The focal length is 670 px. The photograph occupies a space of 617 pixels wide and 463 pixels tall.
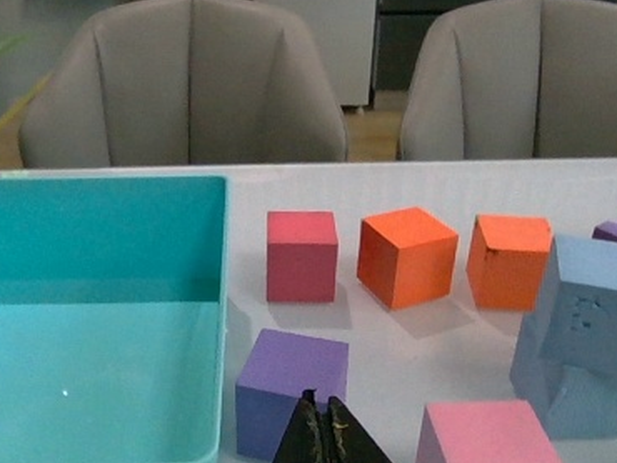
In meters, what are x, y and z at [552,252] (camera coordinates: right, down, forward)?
(0.154, 0.014, 0.439)

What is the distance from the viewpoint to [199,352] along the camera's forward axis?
51.1 centimetres

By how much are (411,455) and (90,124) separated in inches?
29.67

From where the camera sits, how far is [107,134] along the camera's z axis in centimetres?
102.4

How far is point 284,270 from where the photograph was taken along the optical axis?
0.56 meters

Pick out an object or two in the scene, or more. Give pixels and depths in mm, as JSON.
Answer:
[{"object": "purple cube", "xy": [287, 382], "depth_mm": 393}]

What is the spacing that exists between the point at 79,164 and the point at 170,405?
0.62 metres

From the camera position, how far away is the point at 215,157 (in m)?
1.06

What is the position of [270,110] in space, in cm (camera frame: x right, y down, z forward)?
(-5.7, -18.0, 100.4)

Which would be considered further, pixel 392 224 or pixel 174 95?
pixel 174 95

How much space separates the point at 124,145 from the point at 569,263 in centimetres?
78.0

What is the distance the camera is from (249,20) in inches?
40.08

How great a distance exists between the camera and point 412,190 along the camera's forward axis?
79.8 centimetres

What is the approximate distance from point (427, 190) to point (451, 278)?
22.9cm

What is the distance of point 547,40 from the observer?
3.526 feet

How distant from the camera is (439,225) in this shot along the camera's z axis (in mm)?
580

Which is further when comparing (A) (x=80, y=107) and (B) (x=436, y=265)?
(A) (x=80, y=107)

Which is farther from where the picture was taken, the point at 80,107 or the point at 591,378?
the point at 80,107
